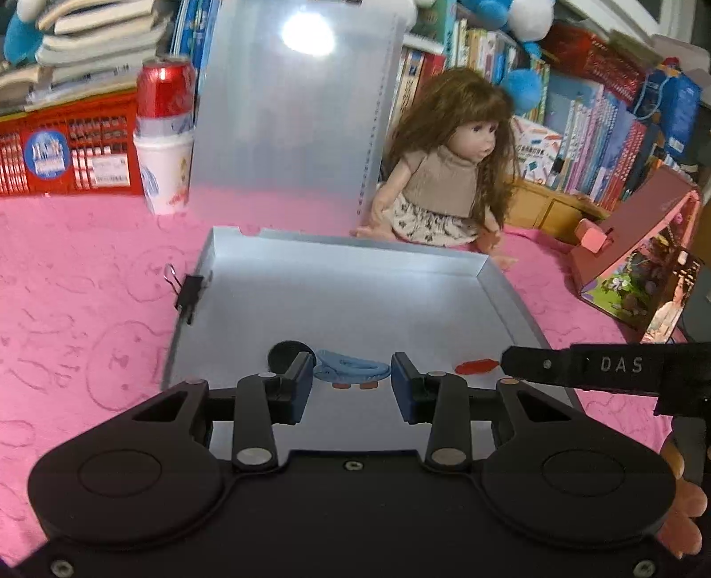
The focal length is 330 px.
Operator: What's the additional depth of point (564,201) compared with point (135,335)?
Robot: Roughly 288 millimetres.
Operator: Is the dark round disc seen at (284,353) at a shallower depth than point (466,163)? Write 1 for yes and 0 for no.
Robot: 1
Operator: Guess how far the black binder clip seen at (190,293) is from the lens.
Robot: That's 219 millimetres.
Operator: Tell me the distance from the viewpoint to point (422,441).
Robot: About 206 millimetres.
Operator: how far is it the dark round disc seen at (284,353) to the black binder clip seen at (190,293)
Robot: Looks like 81 millimetres.
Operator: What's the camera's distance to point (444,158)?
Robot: About 374 millimetres.
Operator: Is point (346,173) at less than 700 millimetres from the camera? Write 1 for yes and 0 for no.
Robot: 1
